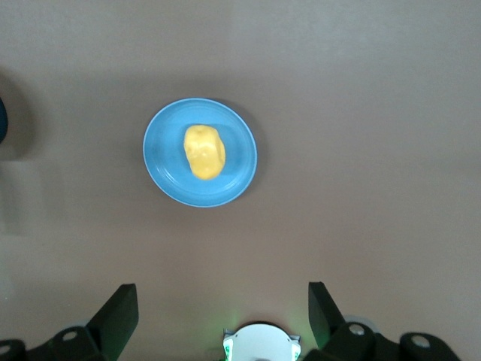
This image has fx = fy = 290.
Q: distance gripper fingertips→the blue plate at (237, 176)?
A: 36.8 centimeters
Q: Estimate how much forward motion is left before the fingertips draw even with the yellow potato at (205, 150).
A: 31.2 centimeters
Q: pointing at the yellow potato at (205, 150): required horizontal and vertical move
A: 4.5 centimeters left, 7.3 centimeters up
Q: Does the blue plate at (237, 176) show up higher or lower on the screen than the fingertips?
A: higher
